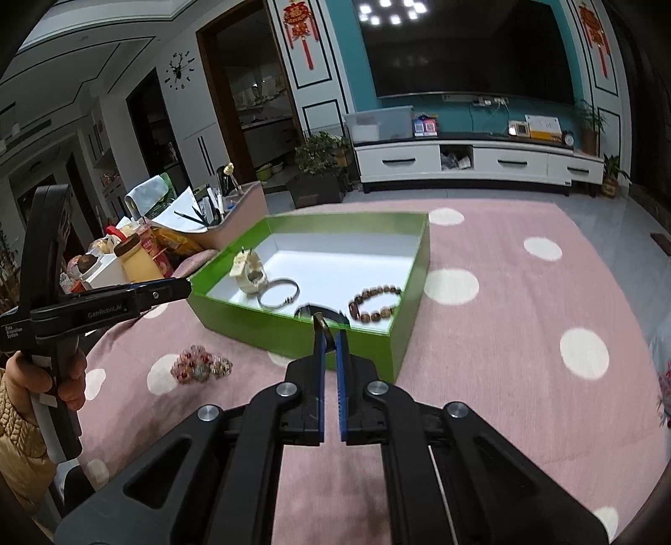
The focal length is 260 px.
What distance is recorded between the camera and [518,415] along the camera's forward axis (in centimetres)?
14.7

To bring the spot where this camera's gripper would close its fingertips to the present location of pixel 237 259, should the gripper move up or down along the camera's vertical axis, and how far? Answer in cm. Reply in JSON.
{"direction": "up", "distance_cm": 5.4}

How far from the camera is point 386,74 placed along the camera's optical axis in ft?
4.86

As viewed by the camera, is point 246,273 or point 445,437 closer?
point 445,437

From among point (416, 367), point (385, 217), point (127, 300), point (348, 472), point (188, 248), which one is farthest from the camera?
point (188, 248)

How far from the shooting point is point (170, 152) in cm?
342.4

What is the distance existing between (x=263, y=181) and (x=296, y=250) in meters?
3.07

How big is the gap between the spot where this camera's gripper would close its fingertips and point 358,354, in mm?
78

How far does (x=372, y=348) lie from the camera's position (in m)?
0.19

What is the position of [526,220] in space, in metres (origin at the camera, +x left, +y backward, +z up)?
(-0.361, -0.372, 0.096)

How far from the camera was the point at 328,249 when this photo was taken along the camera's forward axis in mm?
417

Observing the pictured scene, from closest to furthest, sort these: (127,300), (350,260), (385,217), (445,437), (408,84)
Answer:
(445,437) → (127,300) → (385,217) → (350,260) → (408,84)

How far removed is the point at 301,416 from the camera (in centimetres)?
7.2

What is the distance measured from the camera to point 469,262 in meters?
0.32

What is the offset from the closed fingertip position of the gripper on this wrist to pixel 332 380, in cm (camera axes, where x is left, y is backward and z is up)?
(0.0, -10.5, -6.8)

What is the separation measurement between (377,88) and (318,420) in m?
2.11

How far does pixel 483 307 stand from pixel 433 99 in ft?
6.41

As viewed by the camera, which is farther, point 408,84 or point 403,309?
point 408,84

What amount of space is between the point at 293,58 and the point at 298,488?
245.5 cm

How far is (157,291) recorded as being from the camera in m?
0.17

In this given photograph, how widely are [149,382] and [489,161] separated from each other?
6.461ft

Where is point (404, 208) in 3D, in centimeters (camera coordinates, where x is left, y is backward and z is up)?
(-14.5, -49.5, 12.8)

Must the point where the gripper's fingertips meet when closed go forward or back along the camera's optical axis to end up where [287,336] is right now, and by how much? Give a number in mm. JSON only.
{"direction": "forward", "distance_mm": 101}

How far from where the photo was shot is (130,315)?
0.429 feet

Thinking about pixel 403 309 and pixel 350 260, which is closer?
pixel 403 309

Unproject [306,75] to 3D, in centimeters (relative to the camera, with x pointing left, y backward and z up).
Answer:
(20.8, -167.6, 162.7)

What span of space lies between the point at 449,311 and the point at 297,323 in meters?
0.17
